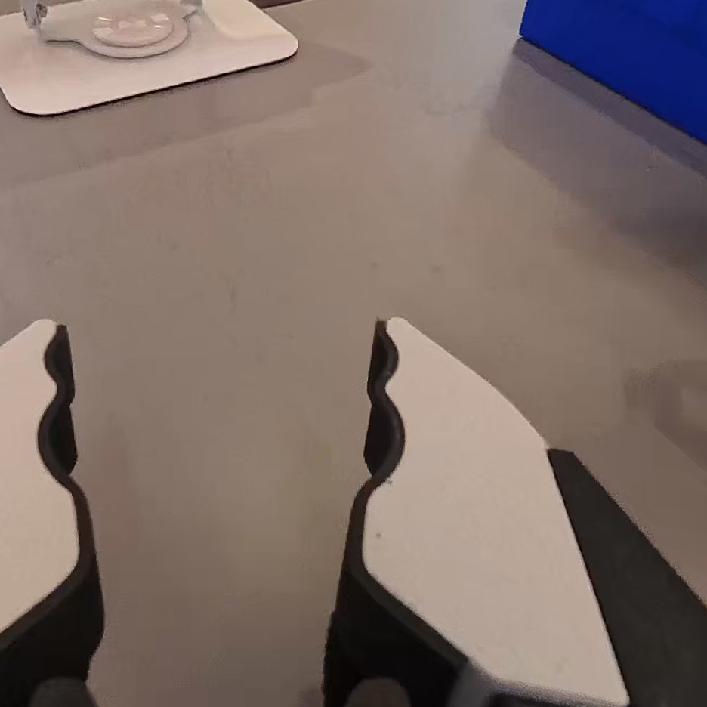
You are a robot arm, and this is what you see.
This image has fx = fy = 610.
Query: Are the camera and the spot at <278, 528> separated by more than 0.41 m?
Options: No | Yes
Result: No
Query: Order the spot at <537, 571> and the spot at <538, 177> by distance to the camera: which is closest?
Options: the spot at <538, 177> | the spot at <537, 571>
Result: the spot at <537, 571>
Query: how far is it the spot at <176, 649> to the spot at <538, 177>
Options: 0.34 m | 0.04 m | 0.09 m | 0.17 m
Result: 0.34 m
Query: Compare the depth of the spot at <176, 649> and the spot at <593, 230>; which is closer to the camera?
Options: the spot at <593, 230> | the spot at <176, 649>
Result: the spot at <176, 649>
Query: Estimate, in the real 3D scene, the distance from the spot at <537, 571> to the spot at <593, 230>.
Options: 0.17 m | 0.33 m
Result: 0.33 m
